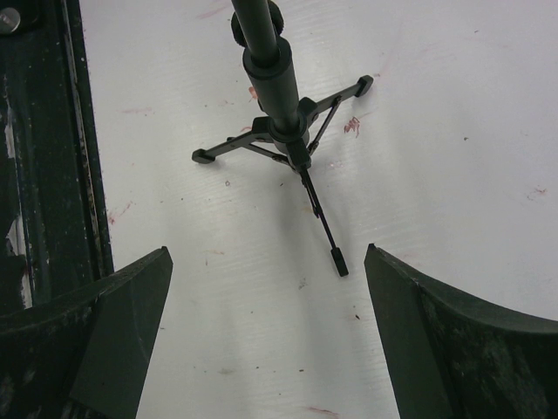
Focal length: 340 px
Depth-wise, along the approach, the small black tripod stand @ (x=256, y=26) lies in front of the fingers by 3.3 centimetres.
